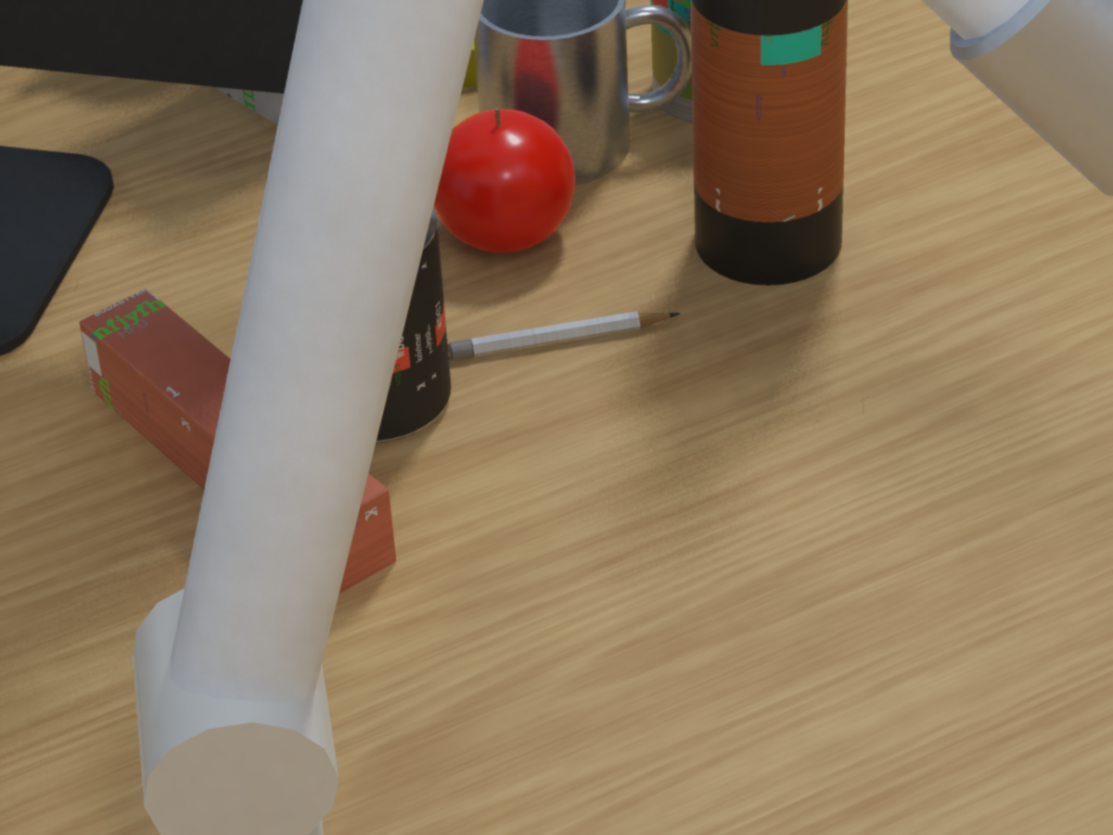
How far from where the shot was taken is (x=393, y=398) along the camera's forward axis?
1415 millimetres

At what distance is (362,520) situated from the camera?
52.76 inches

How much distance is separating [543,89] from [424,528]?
0.912 ft

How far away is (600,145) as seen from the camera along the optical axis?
1.580 metres

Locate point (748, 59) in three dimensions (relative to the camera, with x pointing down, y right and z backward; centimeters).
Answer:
(-17.1, 9.2, -143.0)

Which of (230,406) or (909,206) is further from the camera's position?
(909,206)

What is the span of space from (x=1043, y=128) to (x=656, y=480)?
441 millimetres

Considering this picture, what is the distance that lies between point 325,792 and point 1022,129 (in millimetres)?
700

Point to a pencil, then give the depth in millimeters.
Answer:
[554, 334], 1481 millimeters

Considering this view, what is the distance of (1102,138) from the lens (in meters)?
0.990

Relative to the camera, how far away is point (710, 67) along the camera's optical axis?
4.749 ft

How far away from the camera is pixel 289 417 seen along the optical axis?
0.971 metres

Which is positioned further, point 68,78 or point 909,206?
point 68,78

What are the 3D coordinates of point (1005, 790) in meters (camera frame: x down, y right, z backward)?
(0.155, 0.188, -1.249)

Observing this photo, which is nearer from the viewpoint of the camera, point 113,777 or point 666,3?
point 113,777

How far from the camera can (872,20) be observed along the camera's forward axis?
5.570 feet

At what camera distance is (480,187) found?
1500 millimetres

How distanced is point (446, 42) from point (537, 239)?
2.083 ft
